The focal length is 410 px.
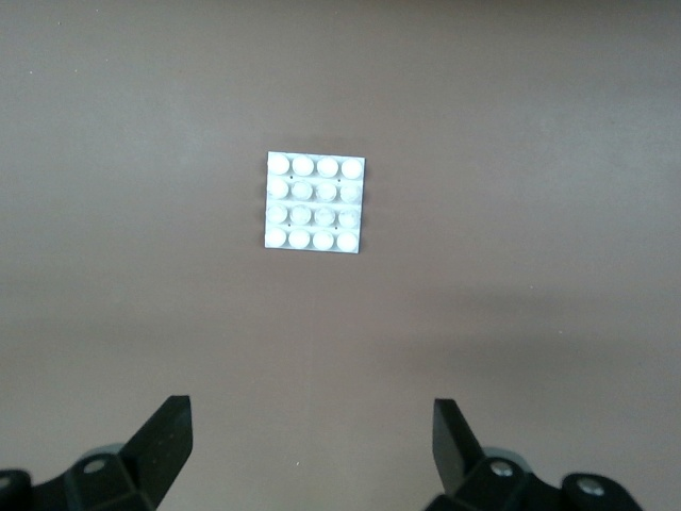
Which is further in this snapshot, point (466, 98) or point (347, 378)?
point (347, 378)

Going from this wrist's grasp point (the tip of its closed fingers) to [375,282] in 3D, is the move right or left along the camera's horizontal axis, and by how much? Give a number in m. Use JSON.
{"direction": "right", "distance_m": 0.055}

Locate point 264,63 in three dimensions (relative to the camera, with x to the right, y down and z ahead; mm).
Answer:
(-102, -251, 531)

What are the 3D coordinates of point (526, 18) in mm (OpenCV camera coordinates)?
(234, -305, 521)

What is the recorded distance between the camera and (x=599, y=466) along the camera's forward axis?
0.609 meters

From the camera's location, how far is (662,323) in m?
0.577

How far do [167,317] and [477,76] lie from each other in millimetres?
534

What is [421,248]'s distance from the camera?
0.566m

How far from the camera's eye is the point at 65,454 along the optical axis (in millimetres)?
613

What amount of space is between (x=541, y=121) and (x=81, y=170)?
0.619m

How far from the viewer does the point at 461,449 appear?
0.114m

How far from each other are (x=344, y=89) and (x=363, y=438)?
0.491m

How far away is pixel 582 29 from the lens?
0.522 metres

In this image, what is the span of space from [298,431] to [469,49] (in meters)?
0.578

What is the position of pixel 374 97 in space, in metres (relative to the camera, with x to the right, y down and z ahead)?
(0.040, -0.209, 0.537)

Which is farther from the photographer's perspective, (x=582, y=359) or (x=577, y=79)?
(x=582, y=359)

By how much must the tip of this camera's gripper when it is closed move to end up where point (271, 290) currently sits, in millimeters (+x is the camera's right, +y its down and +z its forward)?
(-89, -14, 412)

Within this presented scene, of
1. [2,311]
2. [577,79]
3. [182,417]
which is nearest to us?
[182,417]

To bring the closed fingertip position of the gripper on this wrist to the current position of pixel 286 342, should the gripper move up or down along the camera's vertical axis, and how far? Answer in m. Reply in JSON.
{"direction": "down", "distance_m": 0.061}

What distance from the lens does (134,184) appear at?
0.555 meters

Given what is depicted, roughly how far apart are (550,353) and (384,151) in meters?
0.371

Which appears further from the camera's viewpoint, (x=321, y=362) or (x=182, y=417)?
(x=321, y=362)

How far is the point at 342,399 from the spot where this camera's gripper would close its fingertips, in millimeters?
459

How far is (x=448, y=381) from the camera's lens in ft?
1.944

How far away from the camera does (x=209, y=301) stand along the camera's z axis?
0.578m

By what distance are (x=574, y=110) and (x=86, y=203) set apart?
2.185 ft

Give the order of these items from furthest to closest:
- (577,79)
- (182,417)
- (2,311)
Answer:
(2,311)
(577,79)
(182,417)
